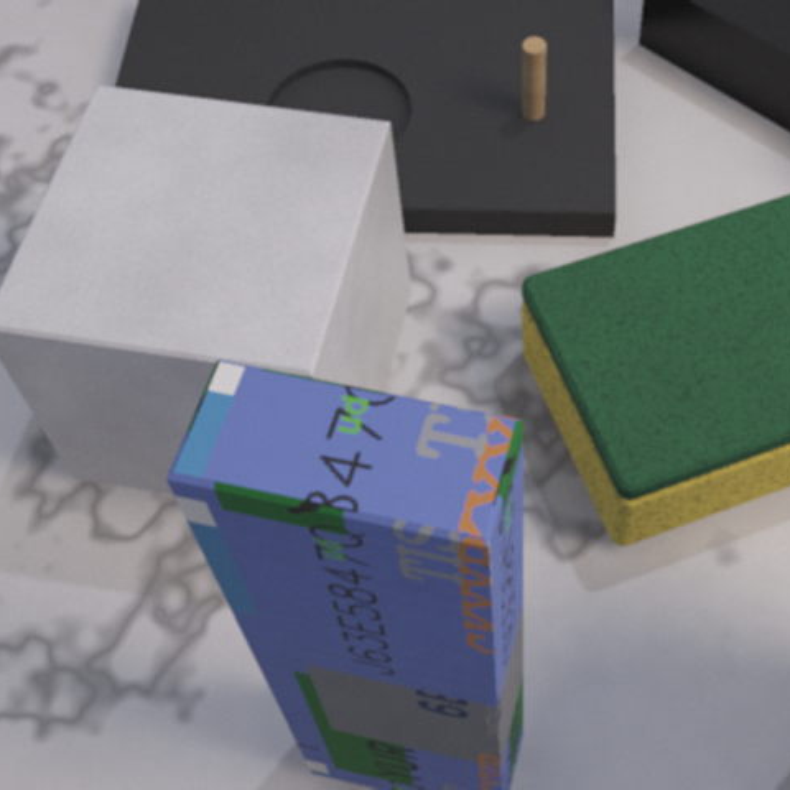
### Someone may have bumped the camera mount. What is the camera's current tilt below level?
57°

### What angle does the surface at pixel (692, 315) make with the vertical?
90°

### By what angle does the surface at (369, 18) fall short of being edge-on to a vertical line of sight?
90°

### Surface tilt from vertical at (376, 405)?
90°

